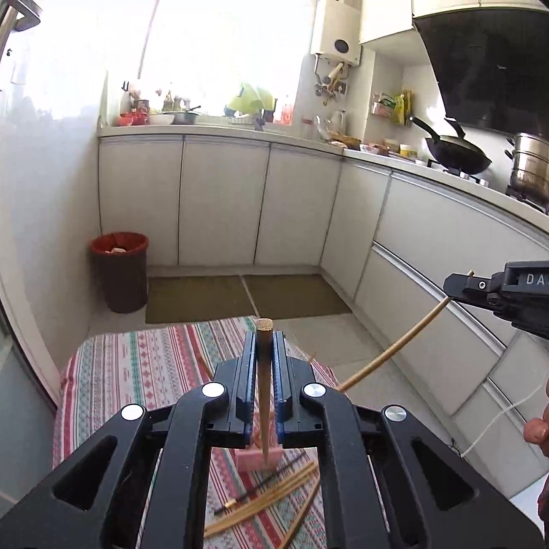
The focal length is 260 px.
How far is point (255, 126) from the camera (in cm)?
142.3
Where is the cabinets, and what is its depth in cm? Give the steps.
Position in the image: (224, 202)
Opposite edges: (179, 198), (261, 206)
Size in the image = √((261 − 179)² + (206 − 198)²) = 82 px
True size ≈ 40.4 cm
Depth = focal length × true size / size in the image = 260 × 40.4 / 82 = 128.1 cm
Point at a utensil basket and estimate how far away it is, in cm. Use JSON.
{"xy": [256, 460], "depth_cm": 32.3}
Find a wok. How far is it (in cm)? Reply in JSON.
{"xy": [456, 156], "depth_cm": 77.4}
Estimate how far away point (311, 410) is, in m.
0.071
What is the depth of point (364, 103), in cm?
137.3
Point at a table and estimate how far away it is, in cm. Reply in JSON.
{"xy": [131, 372], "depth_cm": 49.7}
